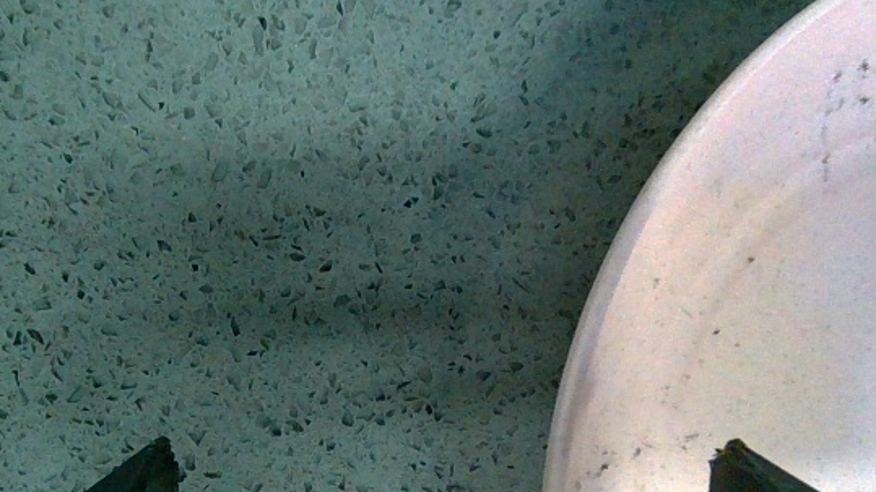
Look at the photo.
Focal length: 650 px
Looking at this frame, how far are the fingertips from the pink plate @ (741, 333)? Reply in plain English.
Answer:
The distance separating the pink plate @ (741, 333) from the fingertips is 0.077 m.
